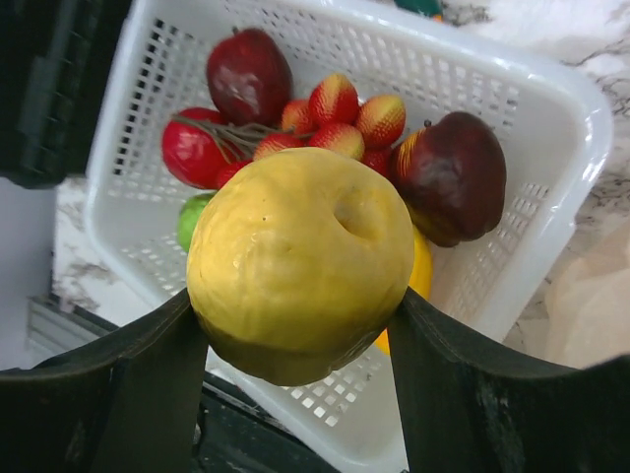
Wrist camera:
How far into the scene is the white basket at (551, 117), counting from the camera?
Roughly 19 cm.
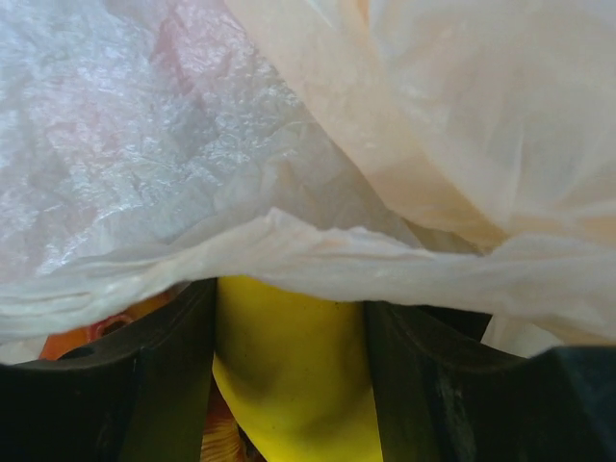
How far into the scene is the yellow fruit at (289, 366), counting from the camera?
Roughly 12 cm.
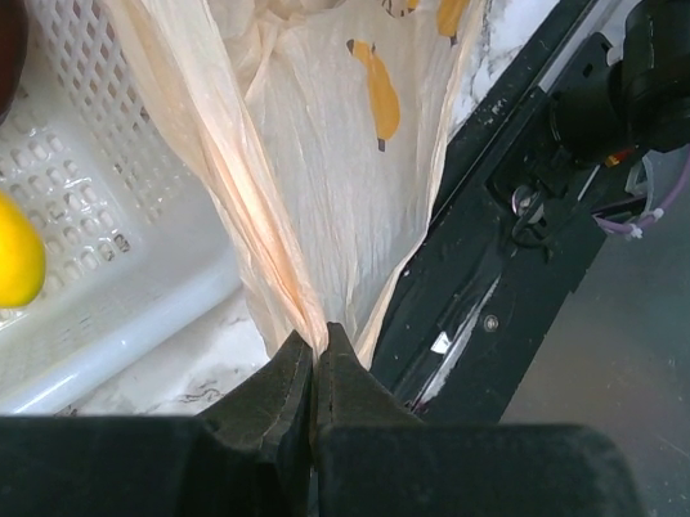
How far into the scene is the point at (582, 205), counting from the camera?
Roughly 42 cm.
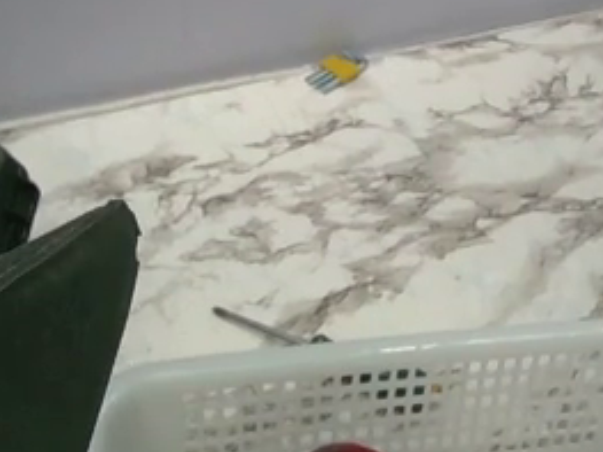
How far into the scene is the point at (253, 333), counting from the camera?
Roughly 63 cm.
